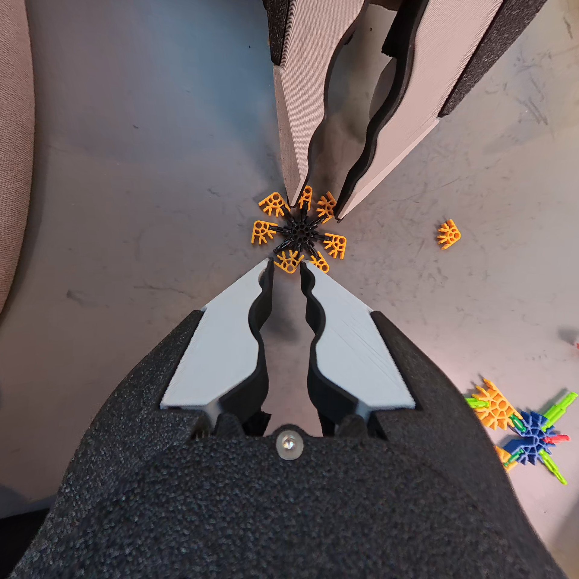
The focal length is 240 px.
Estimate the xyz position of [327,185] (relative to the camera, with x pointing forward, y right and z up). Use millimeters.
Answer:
(156, 24, 67)

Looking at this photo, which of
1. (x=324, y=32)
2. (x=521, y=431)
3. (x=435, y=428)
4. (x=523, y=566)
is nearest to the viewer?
(x=523, y=566)

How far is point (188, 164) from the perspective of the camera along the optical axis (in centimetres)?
14.8

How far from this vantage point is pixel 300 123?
0.107m

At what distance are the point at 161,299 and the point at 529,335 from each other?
0.840 feet

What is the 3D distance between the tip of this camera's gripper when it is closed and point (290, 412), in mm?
98

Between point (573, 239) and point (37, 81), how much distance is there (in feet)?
1.172

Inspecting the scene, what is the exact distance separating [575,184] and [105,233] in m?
0.316

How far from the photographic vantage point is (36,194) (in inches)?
5.56

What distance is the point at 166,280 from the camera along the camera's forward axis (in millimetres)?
151

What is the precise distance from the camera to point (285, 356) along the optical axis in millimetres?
161

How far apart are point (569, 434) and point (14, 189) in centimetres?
39.7

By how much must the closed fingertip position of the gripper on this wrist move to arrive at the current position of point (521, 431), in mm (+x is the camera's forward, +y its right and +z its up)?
(21, 166, -116)

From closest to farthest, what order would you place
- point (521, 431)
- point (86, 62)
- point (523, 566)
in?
point (523, 566) < point (86, 62) < point (521, 431)

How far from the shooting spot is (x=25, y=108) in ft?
0.423

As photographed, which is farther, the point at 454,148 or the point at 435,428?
the point at 454,148

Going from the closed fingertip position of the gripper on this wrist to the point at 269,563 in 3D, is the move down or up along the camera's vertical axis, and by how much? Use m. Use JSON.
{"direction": "down", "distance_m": 0.057}

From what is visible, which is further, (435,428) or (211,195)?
(211,195)

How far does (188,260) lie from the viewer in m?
0.152

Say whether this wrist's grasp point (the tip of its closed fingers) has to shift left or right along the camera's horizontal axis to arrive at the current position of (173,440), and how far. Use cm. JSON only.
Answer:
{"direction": "left", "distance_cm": 2.7}

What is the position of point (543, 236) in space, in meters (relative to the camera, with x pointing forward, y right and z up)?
(0.172, 0.180, 0.038)

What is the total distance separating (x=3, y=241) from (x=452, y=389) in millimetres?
213

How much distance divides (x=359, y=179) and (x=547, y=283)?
16.6 centimetres

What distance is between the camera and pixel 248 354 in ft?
0.254

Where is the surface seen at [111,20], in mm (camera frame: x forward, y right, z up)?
(138, -101, 153)

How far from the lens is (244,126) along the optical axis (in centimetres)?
14.9

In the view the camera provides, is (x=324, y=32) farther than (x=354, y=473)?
Yes
